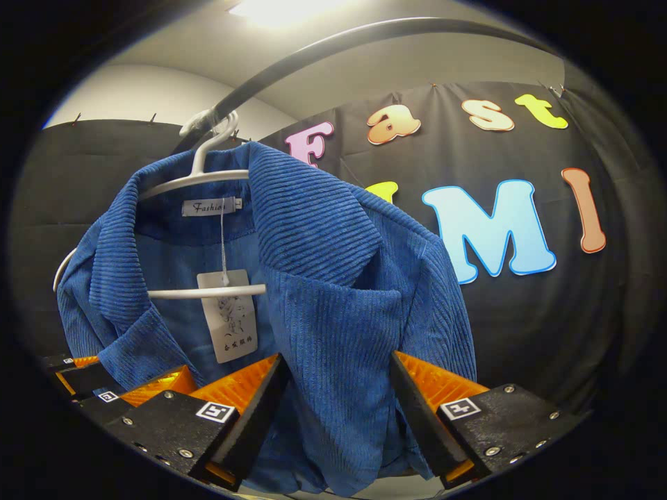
**Question:** Please determine how far apart the paper tag @ (x=226, y=316) and the blue corduroy jacket @ (x=335, y=278) are. Give it in centimetres. Format: JSON
**Answer:** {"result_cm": 10.9}

**Question:** The point at (x=244, y=315) to the point at (x=221, y=205), how far in centimetres? Format: JSON
**Answer:** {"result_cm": 10.8}

**Question:** the point at (x=287, y=353) or the paper tag @ (x=226, y=316) nearer to camera
Format: JSON
**Answer:** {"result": "point at (x=287, y=353)"}

